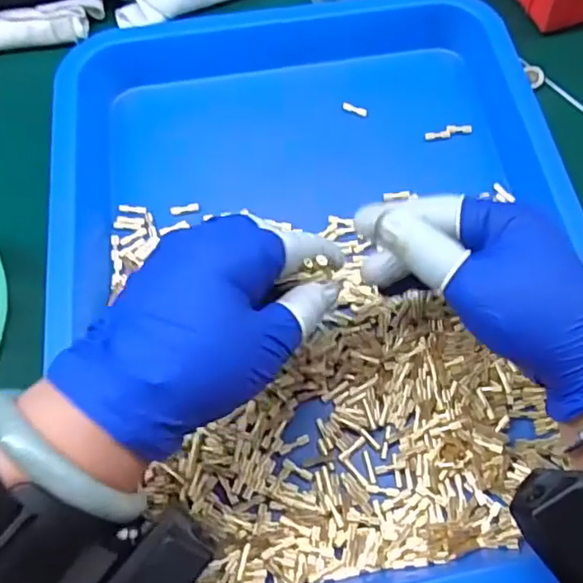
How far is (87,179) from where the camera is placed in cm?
38.2

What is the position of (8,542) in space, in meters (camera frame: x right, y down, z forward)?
(-0.087, 0.079, 0.197)

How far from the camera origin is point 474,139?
404 millimetres

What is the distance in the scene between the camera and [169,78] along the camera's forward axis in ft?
1.41

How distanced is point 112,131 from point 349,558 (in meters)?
0.31

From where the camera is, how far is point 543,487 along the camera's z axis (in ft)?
0.72

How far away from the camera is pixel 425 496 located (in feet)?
0.94

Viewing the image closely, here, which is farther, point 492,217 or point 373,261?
point 373,261

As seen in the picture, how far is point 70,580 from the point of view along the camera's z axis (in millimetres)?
221

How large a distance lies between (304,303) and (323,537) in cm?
12.0

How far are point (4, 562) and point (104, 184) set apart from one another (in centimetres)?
25.0

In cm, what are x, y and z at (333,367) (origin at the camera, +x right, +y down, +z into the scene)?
(2.4, 4.2, 32.5)

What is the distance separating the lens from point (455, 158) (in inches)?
16.55

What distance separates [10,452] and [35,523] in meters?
0.02

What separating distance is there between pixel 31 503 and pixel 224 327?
0.08 metres

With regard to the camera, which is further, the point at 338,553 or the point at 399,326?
the point at 399,326

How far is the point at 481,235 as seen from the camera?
0.24 metres

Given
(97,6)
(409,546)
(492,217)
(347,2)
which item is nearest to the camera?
(492,217)

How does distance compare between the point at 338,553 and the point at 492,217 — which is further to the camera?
the point at 338,553

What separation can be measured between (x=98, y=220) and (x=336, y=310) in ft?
0.51

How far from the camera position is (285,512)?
0.968ft

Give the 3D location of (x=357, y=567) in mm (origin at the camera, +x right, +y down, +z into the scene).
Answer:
(32, 132, 277)

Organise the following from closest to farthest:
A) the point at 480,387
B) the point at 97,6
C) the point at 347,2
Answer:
the point at 480,387 → the point at 347,2 → the point at 97,6
